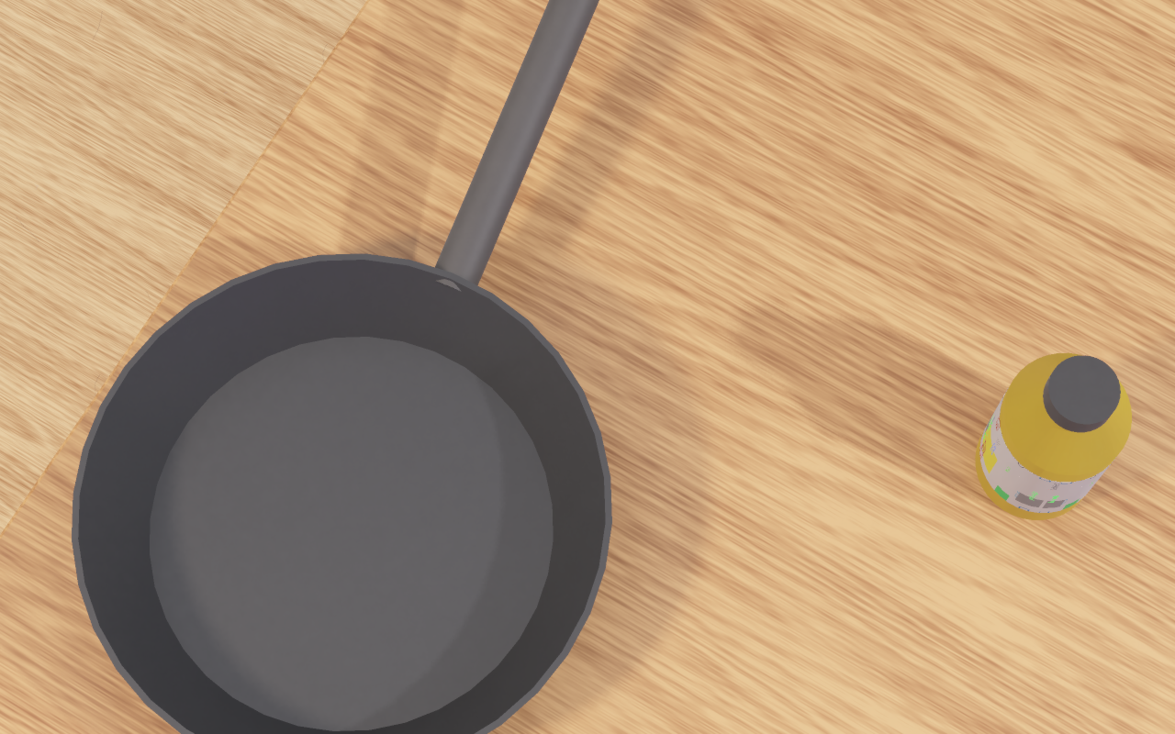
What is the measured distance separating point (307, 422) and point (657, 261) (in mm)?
182

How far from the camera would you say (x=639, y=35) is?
1167mm

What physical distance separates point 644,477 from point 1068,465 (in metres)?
0.20

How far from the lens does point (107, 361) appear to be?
5.789ft

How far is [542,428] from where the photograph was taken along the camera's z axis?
3.592 feet

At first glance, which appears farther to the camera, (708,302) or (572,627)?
(708,302)

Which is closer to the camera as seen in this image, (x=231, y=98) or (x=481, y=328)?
(x=481, y=328)

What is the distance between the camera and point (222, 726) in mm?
1040

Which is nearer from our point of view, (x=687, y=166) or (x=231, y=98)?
(x=687, y=166)

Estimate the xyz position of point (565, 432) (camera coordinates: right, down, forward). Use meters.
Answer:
(-0.010, 0.030, 1.080)

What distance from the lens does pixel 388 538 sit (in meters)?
1.09

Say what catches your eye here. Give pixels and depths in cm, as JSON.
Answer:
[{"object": "bottle", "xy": [1053, 435], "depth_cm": 100.3}]

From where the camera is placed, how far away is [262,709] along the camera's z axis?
1067mm

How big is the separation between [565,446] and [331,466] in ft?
0.36

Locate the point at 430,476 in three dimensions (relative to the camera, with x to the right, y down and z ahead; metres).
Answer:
(-0.072, 0.051, 1.098)

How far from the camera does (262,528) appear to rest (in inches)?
42.98

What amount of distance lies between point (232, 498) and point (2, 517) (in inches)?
27.10

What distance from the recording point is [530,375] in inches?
42.85
